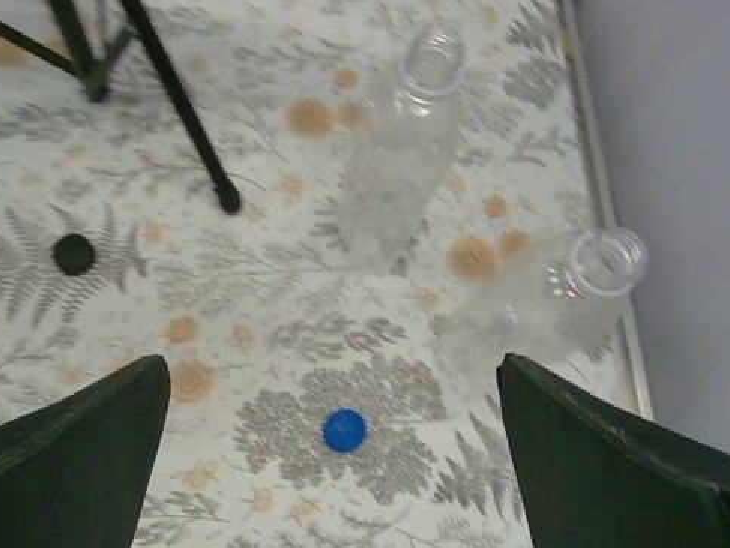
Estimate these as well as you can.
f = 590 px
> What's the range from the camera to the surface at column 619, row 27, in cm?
Somewhere near 56.5 centimeters.
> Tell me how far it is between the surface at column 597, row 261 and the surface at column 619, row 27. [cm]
About 38.9 centimeters, straight-line.
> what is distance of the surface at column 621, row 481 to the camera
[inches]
Somewhere near 3.4 inches.
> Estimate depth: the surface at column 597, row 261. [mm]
It's 274 millimeters away.
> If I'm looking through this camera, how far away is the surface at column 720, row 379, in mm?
It's 430 millimeters away.
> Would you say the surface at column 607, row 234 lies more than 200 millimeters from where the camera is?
Yes
